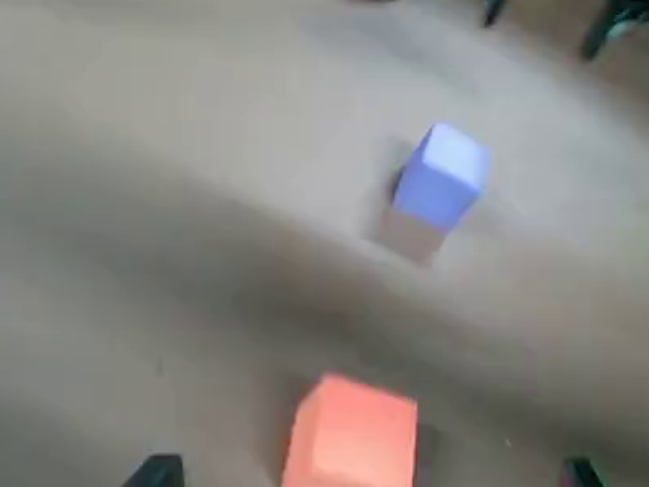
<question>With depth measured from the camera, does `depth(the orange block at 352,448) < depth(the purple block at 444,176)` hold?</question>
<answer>yes</answer>
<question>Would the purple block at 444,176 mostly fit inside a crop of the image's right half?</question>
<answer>yes</answer>
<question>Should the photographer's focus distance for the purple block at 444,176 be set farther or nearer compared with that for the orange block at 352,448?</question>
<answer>farther</answer>
